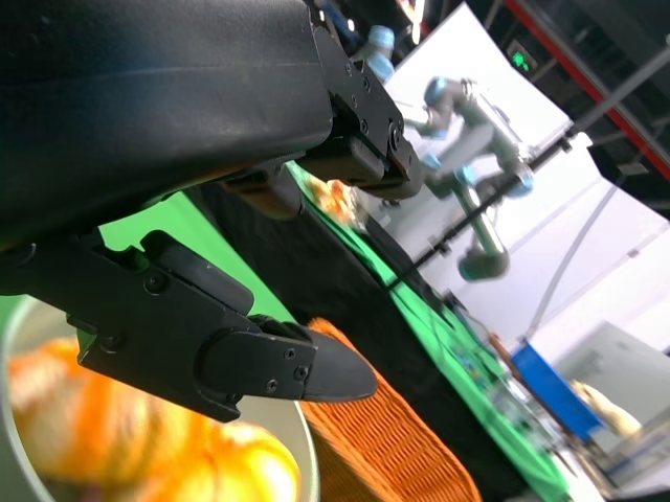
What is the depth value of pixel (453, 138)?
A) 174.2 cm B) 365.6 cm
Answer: A
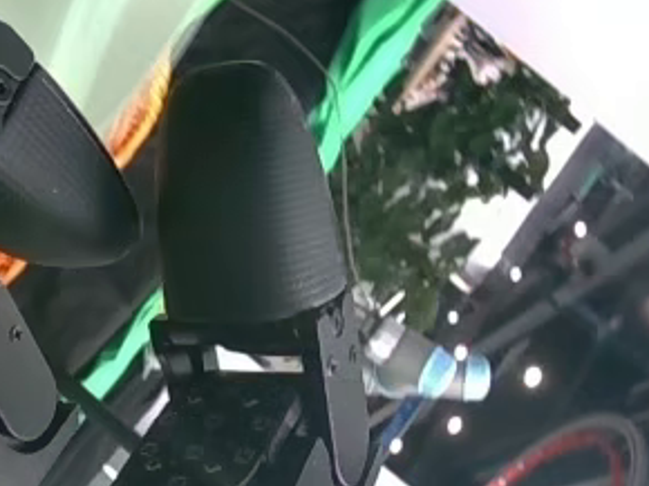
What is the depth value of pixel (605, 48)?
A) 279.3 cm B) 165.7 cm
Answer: A
